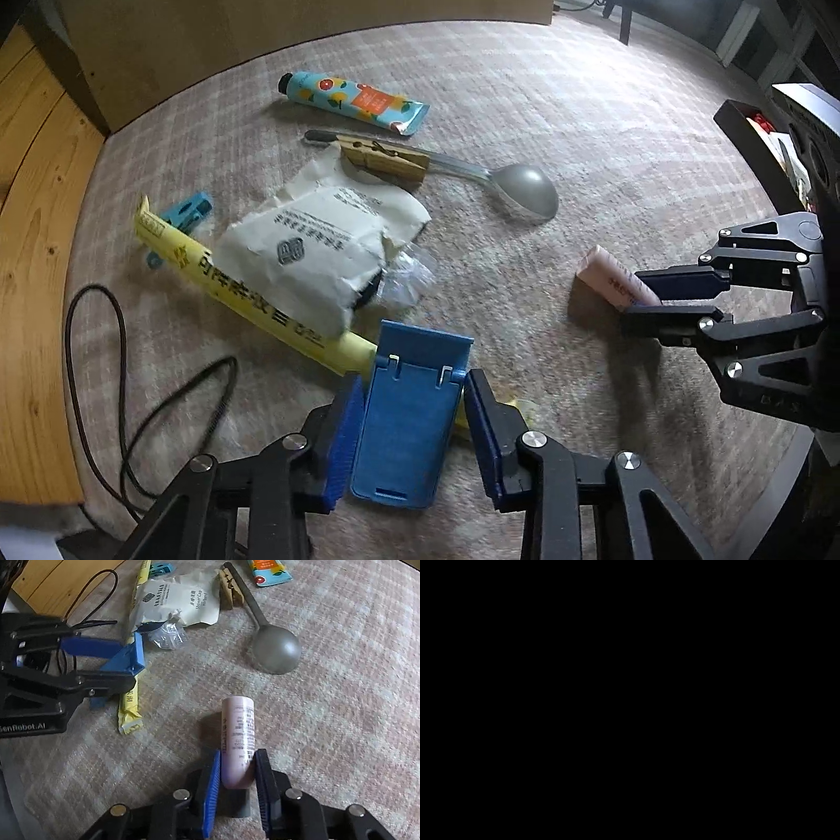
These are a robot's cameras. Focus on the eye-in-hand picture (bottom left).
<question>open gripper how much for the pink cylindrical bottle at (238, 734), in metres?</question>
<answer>0.019</answer>
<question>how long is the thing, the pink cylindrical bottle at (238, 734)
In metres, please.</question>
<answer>0.054</answer>
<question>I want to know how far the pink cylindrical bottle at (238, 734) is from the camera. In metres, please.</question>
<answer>0.117</answer>
